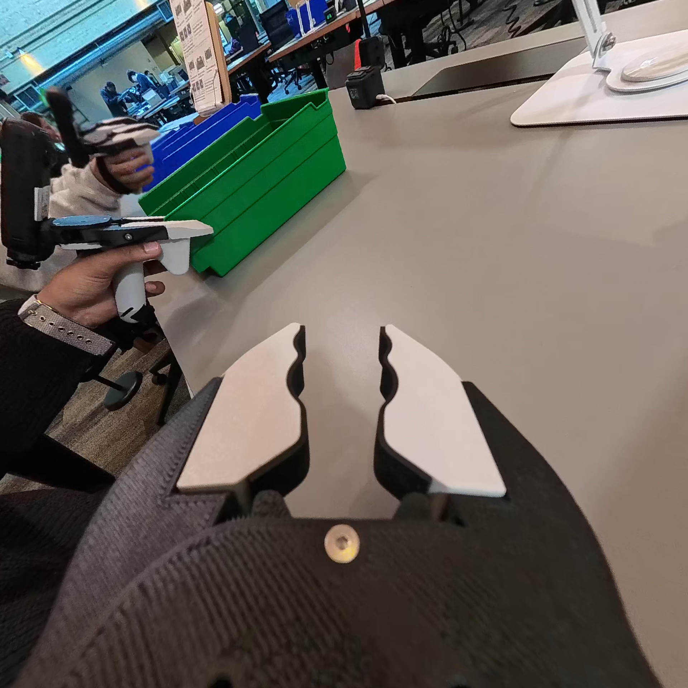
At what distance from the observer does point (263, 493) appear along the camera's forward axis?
0.06m

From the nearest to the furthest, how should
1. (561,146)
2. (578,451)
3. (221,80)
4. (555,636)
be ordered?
(555,636)
(578,451)
(561,146)
(221,80)

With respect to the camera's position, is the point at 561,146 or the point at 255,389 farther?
the point at 561,146

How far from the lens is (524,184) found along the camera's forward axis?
0.28m

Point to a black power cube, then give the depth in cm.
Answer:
(364, 89), 57.0 cm

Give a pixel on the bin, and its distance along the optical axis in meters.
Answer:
(260, 193), 0.392 meters

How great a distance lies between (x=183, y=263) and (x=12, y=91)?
23.644 ft

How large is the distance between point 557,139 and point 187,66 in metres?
1.35

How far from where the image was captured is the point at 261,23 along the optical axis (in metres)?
3.77

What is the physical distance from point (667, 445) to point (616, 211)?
0.18 meters

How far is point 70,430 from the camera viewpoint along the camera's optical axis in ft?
5.49

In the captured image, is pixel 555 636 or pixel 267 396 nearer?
pixel 555 636

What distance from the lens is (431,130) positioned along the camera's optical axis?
1.392 ft

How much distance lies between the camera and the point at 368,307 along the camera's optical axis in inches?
10.46

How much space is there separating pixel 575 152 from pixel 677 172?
84 mm

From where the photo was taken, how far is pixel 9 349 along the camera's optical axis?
10.98 inches

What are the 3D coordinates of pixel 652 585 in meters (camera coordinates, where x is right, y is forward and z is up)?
(0.121, 0.113, -0.095)

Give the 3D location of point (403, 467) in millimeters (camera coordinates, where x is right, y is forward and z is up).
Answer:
(14, 69, -30)

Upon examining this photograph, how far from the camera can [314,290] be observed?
314mm
